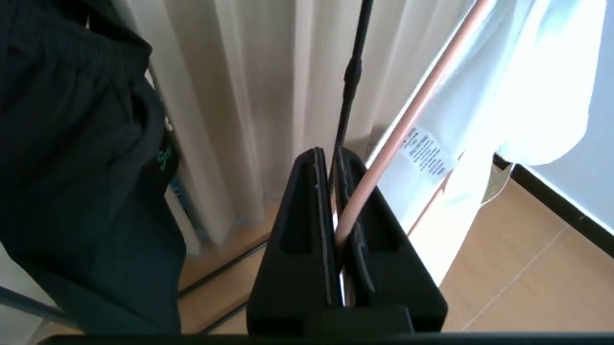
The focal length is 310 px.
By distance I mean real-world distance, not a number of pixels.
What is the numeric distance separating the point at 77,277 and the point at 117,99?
0.168 metres

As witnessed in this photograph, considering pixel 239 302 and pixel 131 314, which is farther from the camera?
pixel 239 302

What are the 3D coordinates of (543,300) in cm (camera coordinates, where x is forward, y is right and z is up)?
(116.1, 89.1, -48.1)

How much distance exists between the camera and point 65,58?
0.269m

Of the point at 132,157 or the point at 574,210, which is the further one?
the point at 574,210

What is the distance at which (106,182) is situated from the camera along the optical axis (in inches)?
11.32

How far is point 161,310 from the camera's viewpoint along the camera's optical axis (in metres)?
0.426

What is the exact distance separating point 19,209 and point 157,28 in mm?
461

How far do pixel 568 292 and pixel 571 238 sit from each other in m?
0.251

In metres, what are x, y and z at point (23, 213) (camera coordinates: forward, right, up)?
(0.218, -0.200, -0.029)

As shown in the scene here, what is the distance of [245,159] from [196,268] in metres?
0.520

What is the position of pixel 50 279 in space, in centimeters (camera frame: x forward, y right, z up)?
(24.1, -20.0, -8.4)

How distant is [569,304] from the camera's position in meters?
1.151

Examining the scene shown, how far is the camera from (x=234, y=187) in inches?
43.71

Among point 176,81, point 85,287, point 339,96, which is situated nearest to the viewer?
point 85,287

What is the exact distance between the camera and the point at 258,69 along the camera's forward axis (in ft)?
2.533

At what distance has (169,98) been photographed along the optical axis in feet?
2.176

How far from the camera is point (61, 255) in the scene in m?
0.248

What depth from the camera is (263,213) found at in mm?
1311

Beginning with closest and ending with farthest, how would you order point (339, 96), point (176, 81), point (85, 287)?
point (85, 287), point (176, 81), point (339, 96)

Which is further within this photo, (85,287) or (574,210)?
(574,210)

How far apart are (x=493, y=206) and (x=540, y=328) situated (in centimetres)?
50.4

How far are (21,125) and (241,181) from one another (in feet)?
2.824
